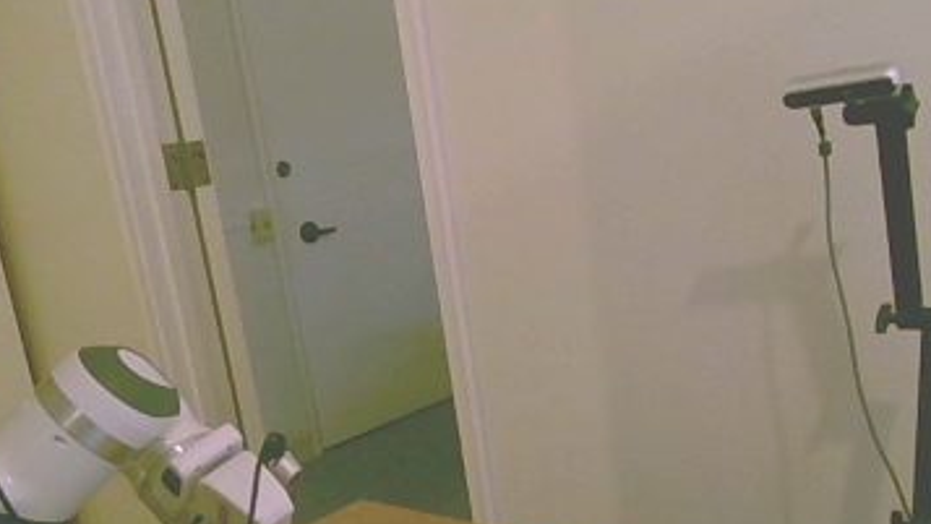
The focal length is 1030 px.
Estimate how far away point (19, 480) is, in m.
0.802
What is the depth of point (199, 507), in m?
0.867
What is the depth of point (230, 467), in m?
0.838
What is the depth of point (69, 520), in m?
0.845
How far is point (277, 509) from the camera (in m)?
0.827
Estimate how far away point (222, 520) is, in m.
0.879
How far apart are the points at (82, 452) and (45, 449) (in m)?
0.027
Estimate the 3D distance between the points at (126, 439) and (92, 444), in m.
0.026
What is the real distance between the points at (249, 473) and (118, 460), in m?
0.107
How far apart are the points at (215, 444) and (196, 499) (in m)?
0.049
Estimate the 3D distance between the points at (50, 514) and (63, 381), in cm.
10.8
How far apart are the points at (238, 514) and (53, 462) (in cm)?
14.8
